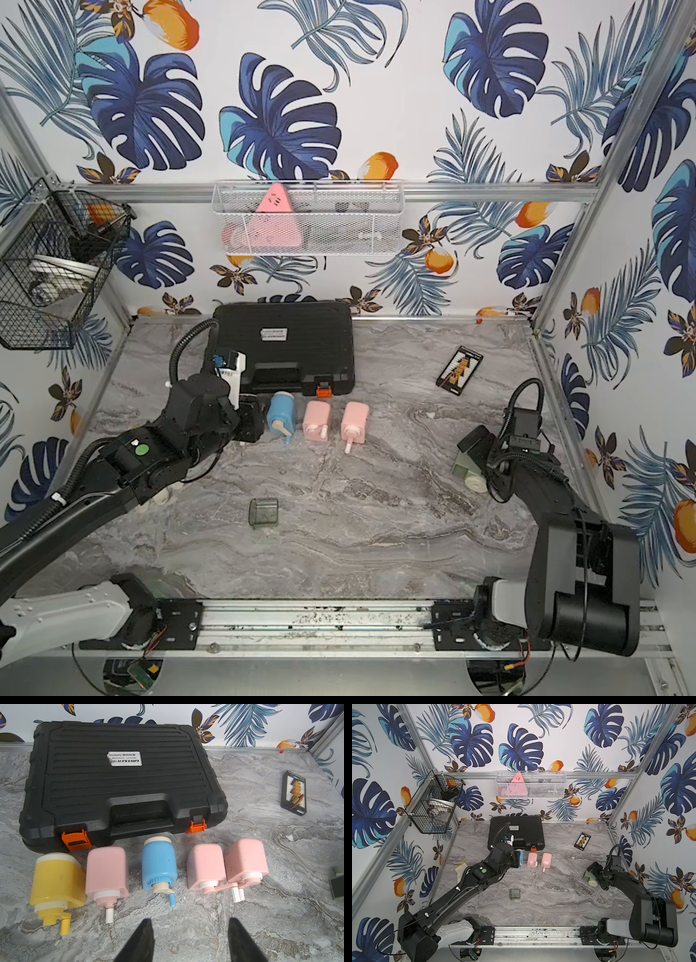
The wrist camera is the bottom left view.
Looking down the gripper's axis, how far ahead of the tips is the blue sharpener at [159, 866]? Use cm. Approx. 15.2 centimeters.
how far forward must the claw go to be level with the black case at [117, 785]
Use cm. It's 26.5 centimeters.
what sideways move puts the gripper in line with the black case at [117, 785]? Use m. From here, 0.137 meters to the left.
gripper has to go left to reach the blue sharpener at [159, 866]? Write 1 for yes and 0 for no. 1
